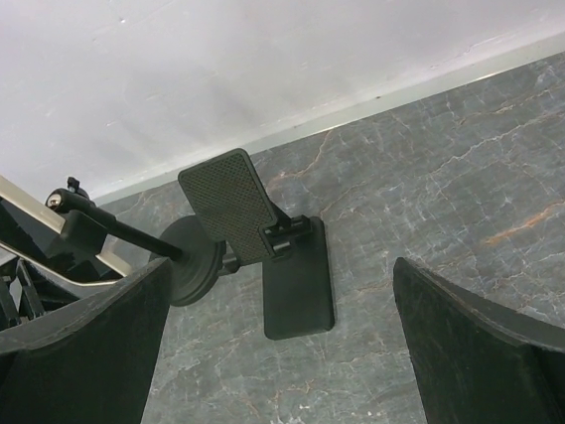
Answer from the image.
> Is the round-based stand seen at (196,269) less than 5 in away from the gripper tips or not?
Nope.
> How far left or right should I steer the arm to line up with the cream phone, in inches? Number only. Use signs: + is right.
-7.8
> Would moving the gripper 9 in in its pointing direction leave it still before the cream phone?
Nope.
